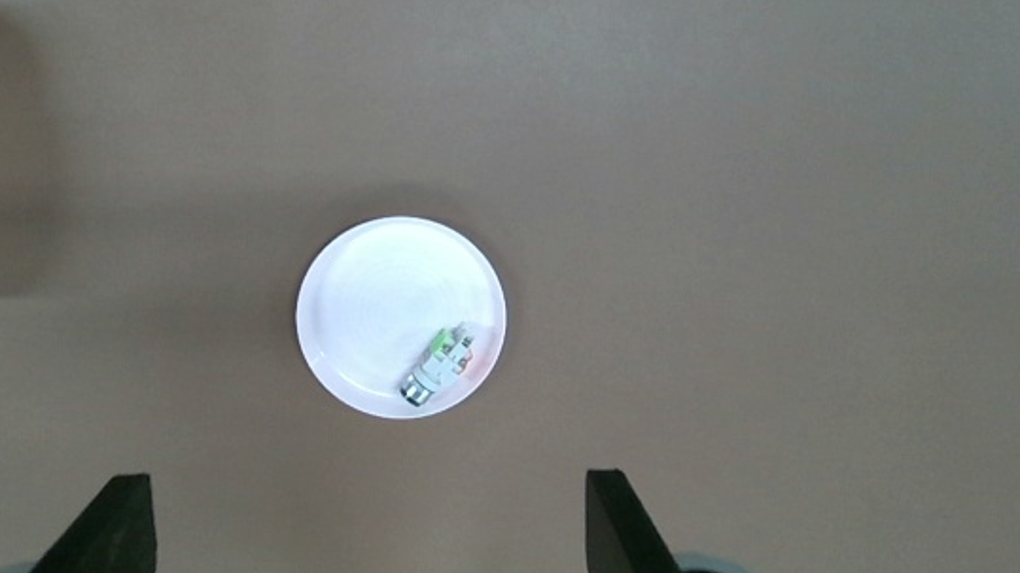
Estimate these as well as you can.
What does the plate at <400, 280> measure across, in cm?
roughly 18.4 cm
Estimate the distance from the camera to the plate at <400, 280>. I need it in cm.
roughly 65.1 cm
